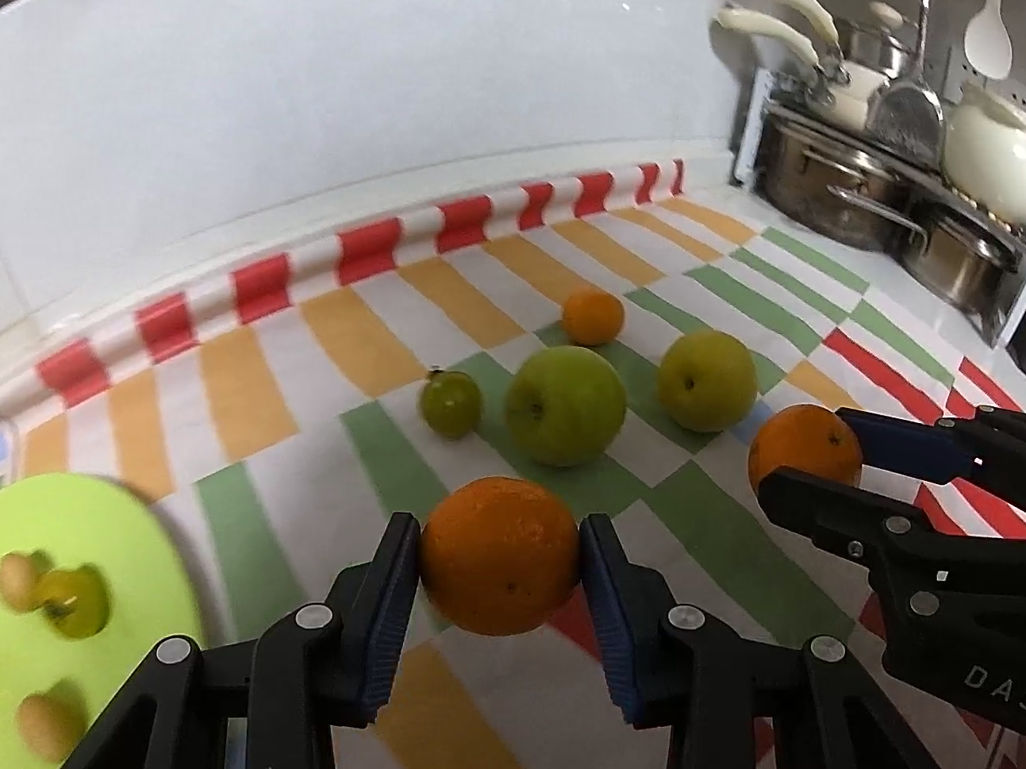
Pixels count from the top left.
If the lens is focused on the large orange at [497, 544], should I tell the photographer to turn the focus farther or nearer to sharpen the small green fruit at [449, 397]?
Farther

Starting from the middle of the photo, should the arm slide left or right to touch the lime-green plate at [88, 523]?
Left

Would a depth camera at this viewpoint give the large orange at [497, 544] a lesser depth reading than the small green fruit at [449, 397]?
Yes

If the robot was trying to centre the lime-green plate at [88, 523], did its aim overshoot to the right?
Yes

